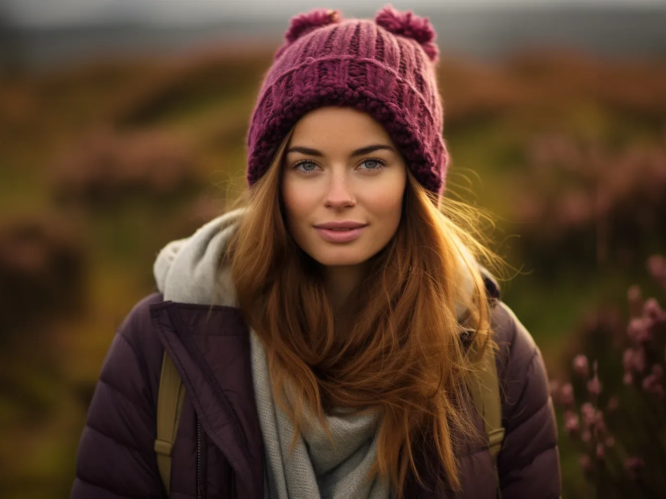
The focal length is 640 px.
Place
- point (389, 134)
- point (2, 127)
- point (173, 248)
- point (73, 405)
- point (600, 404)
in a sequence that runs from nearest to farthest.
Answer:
point (389, 134) < point (173, 248) < point (600, 404) < point (73, 405) < point (2, 127)

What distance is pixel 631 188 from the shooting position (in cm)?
355

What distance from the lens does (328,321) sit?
2.05 meters

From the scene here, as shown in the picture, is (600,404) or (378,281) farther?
(600,404)

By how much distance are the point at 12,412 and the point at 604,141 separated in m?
3.97

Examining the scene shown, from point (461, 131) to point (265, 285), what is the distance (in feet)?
9.51

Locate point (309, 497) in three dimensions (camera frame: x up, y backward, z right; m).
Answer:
(-0.72, -1.86, -0.07)

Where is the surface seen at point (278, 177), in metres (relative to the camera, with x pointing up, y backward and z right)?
(0.22, -1.92, -0.16)

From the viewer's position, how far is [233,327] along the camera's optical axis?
1985mm

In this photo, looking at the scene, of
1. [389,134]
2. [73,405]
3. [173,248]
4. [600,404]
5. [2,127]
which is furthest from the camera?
[2,127]

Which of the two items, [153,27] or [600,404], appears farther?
[153,27]

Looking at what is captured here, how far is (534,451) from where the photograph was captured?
83.5 inches

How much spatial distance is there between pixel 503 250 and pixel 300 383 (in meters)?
2.22

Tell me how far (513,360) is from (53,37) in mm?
3786

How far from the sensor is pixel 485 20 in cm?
459

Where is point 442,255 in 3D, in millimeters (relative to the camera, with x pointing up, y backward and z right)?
(-19, -2027, 347)

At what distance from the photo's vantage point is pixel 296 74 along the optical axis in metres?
1.87

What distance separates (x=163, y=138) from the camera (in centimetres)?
453

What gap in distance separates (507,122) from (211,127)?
7.01 feet

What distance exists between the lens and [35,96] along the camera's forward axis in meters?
4.50

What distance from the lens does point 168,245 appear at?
2.26m

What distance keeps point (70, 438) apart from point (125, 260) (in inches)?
45.8
